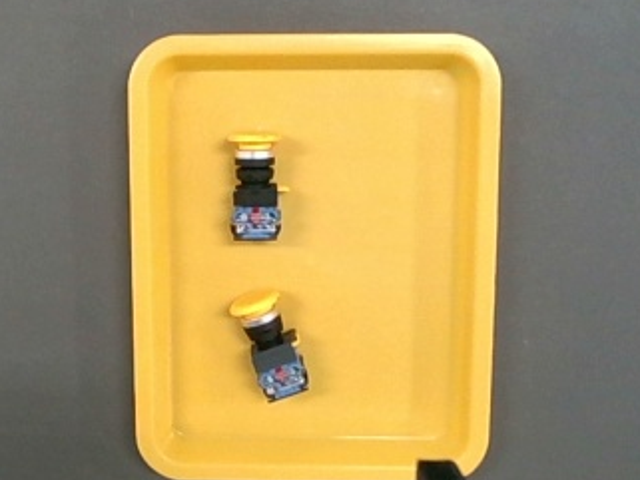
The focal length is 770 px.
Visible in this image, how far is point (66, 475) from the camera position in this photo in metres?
0.607

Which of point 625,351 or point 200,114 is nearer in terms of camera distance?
point 200,114

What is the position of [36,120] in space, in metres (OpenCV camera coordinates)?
(-0.216, -0.091, 0.566)

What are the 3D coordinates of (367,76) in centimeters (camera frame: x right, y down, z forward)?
(3.4, -12.1, 57.6)

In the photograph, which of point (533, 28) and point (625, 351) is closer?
point (533, 28)

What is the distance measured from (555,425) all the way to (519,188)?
0.188 metres

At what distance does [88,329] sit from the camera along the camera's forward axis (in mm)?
592

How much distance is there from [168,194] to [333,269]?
0.138 metres

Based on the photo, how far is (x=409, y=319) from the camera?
0.606 metres

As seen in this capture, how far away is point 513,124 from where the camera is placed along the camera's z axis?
59.0cm

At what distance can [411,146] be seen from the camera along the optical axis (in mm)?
586

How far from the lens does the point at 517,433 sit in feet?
2.053

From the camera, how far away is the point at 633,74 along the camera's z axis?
0.590m

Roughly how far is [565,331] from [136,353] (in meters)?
0.326

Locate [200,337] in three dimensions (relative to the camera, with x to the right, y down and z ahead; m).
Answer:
(-0.094, 0.076, 0.596)

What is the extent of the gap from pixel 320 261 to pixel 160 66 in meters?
0.188

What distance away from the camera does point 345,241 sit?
1.947 feet

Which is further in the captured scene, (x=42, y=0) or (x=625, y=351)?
(x=625, y=351)

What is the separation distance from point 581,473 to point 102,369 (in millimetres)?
383

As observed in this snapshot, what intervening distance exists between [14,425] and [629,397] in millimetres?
481

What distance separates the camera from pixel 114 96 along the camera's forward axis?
567 millimetres
